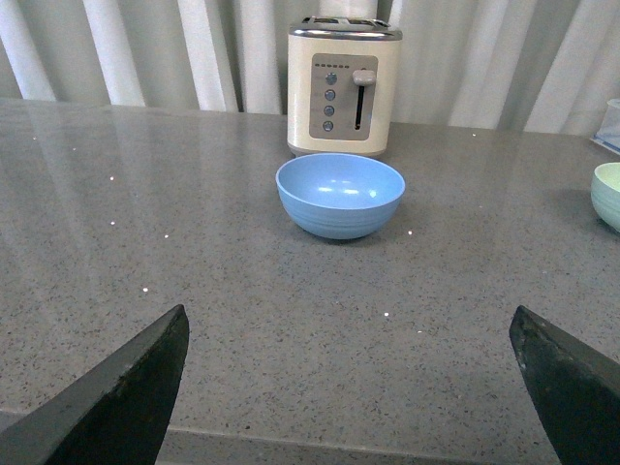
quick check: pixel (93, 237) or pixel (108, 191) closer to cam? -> pixel (93, 237)
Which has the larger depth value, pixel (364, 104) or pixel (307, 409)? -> pixel (364, 104)
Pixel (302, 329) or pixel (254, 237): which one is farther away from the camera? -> pixel (254, 237)
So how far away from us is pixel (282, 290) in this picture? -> 346mm
